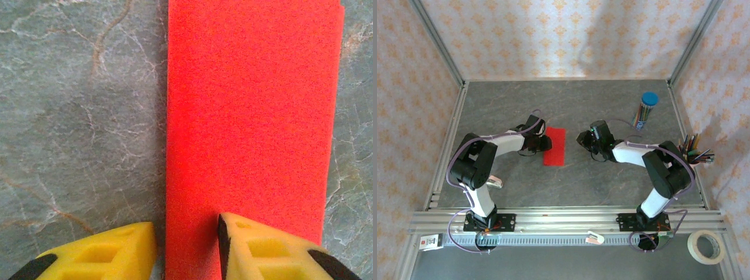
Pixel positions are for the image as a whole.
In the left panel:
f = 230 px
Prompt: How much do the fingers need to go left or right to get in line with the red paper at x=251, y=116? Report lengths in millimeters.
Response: right: 28 millimeters

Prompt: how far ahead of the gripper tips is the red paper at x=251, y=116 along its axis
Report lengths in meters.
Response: 0.026 meters

